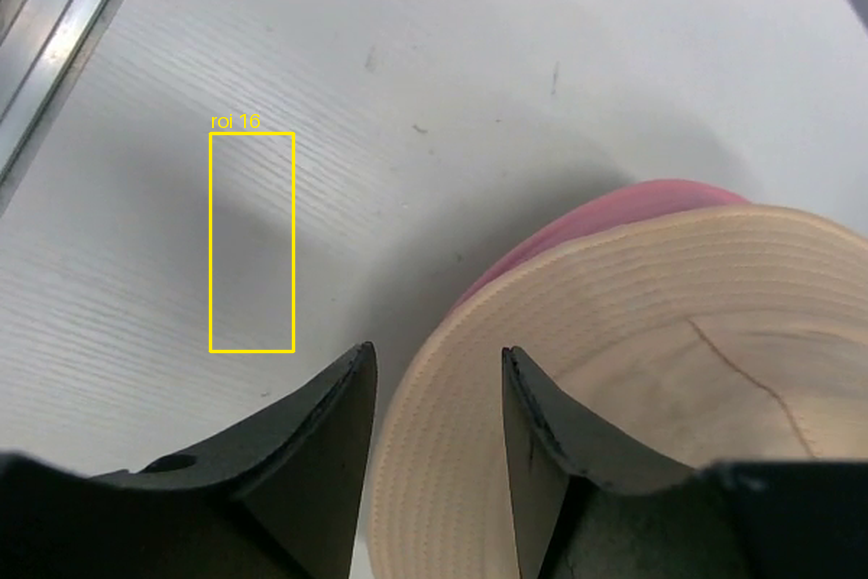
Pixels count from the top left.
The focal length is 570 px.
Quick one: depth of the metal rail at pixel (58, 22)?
8.9 in, roughly.

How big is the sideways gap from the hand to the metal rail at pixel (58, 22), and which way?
Something like 6.3 in left.

